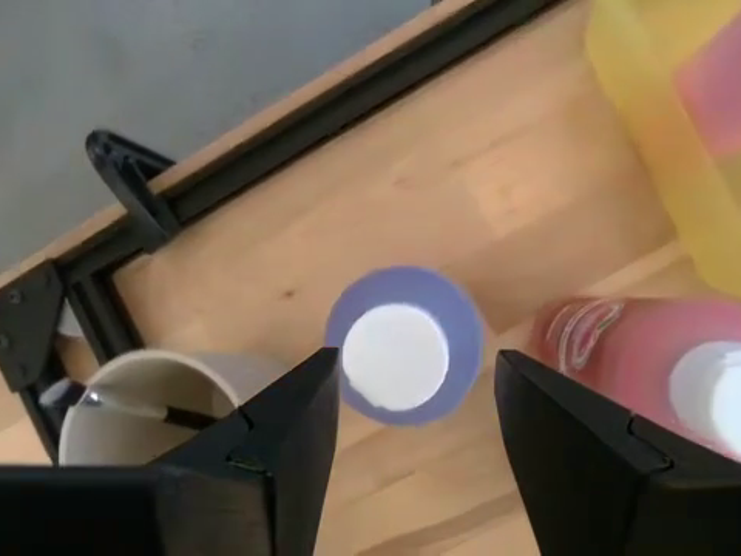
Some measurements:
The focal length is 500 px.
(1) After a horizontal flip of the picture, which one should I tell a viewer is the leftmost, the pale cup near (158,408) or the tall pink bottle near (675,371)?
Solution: The tall pink bottle
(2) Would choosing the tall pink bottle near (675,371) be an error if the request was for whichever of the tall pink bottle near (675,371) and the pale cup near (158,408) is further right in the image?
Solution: No
